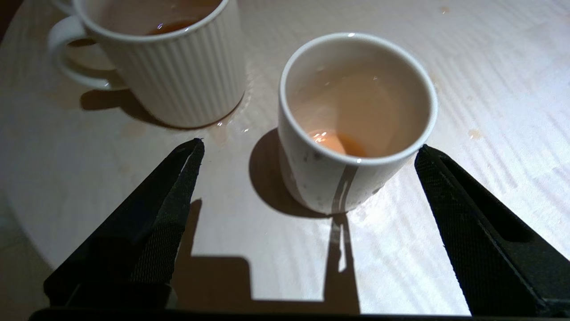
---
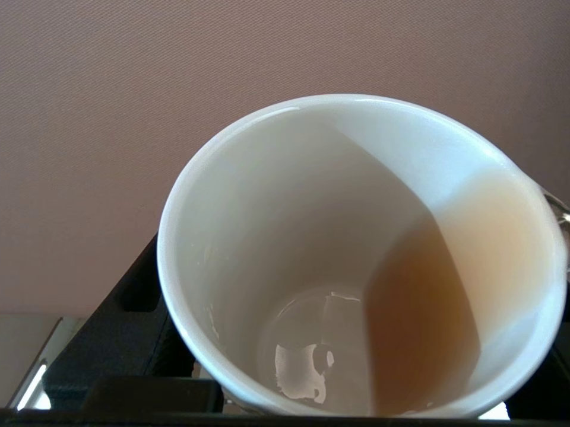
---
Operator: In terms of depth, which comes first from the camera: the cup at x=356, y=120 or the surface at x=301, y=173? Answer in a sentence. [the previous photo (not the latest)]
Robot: The cup at x=356, y=120 and the surface at x=301, y=173 differ in depth, and the closer of them is the surface at x=301, y=173.
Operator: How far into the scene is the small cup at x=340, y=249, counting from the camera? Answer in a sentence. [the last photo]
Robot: The distance from the camera to the small cup at x=340, y=249 is 15.0 cm.
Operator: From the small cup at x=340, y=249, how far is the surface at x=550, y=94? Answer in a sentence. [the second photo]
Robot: The small cup at x=340, y=249 and the surface at x=550, y=94 sit about 27.1 cm from each other.
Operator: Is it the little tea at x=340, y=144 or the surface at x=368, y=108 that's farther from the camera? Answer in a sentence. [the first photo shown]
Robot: Between the little tea at x=340, y=144 and the surface at x=368, y=108, the greater distance from the camera belongs to the little tea at x=340, y=144.
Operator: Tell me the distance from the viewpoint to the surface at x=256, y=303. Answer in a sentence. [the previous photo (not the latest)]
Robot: Along the camera's viewing axis, the surface at x=256, y=303 is 19.7 cm out.
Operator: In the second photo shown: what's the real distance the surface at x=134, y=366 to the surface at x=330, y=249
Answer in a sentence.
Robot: The Euclidean distance from the surface at x=134, y=366 to the surface at x=330, y=249 measures 9.1 cm.
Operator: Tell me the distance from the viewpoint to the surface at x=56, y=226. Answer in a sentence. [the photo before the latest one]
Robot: The distance between the lens and the surface at x=56, y=226 is 21.4 cm.
